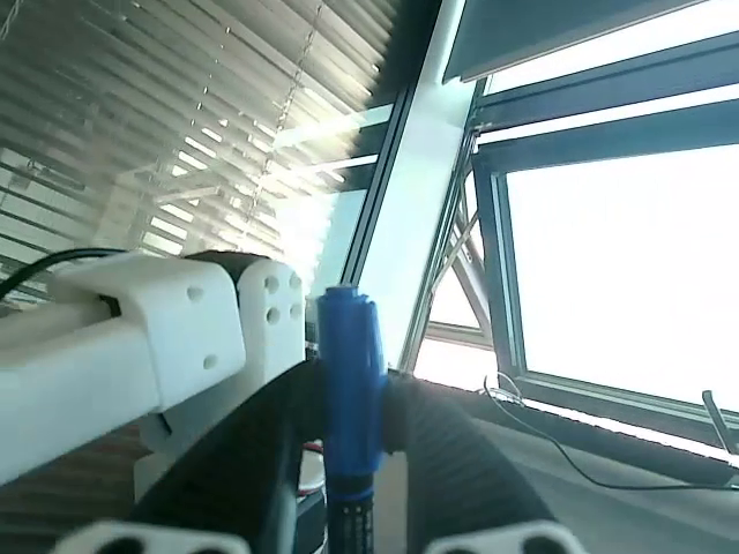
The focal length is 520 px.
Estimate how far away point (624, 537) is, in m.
0.425
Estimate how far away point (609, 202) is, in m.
0.794
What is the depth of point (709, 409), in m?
0.730
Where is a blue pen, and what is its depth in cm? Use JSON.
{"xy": [349, 382], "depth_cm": 12.1}
